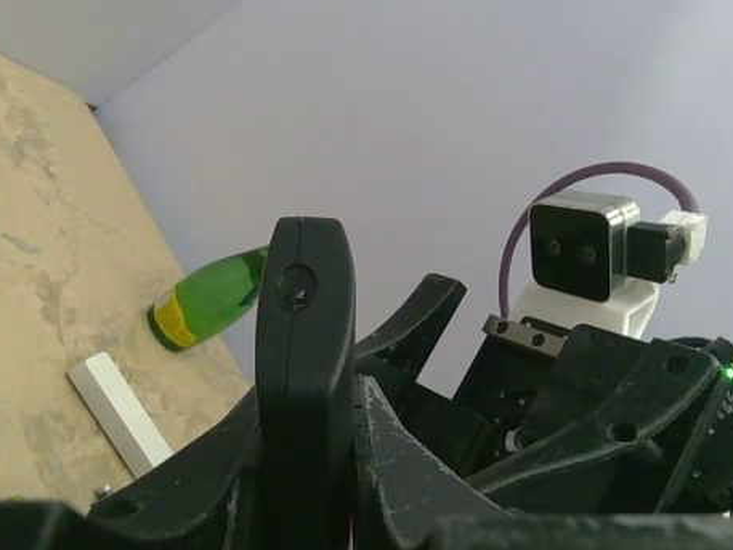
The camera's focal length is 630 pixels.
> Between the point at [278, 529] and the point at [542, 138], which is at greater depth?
the point at [542, 138]
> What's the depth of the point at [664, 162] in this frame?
29.7 in
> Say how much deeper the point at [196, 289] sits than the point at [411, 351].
13.9 in
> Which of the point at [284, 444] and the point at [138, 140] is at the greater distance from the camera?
the point at [138, 140]
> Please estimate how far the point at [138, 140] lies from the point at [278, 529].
33.7 in
